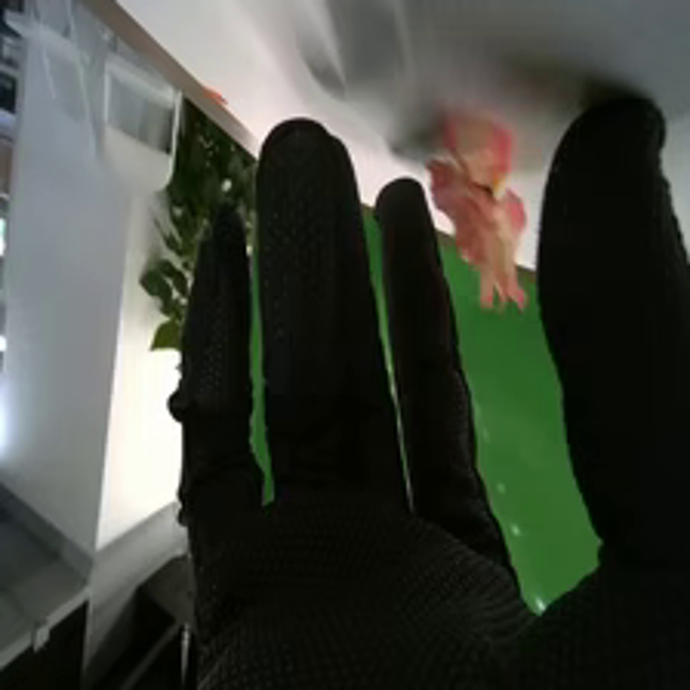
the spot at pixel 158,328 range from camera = 277.3 cm
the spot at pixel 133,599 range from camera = 304.1 cm
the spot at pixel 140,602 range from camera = 312.2 cm
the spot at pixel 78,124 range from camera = 247.8 cm
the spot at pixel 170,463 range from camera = 323.5 cm
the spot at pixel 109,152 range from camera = 233.9 cm
